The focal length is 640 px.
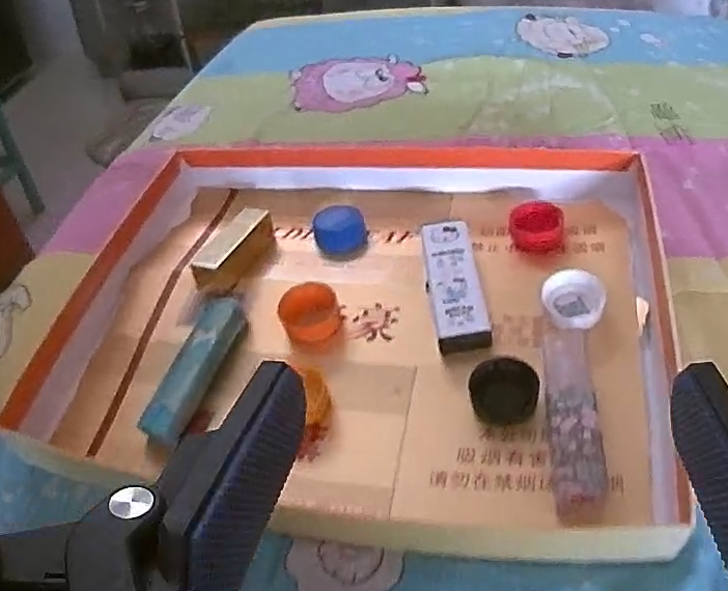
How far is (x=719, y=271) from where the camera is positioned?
0.993 feet

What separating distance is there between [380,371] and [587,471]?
10.7cm

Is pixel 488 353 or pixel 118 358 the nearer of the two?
pixel 488 353

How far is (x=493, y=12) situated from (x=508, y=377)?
46.7 cm

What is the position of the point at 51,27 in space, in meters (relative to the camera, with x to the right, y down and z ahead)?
(-1.492, -1.132, 2.502)

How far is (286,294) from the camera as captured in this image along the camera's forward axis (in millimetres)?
317

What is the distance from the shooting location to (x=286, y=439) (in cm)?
11.3

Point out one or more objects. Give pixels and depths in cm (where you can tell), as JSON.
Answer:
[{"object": "glittery clear tube", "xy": [576, 417]}, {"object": "white cap", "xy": [574, 298], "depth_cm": 29.1}, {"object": "black cap", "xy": [503, 389], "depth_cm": 26.3}]

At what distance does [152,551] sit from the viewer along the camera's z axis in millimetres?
80

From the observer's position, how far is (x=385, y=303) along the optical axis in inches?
12.60

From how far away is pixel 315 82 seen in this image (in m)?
0.533

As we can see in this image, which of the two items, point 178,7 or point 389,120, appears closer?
point 389,120

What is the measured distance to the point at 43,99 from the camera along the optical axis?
229.8 cm

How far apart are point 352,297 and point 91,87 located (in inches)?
92.93

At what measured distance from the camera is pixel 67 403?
312 millimetres

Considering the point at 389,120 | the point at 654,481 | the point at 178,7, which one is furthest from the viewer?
the point at 178,7

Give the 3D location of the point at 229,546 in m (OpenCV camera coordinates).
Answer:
(-0.021, 0.036, 0.087)

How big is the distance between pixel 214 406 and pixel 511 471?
14.0 cm
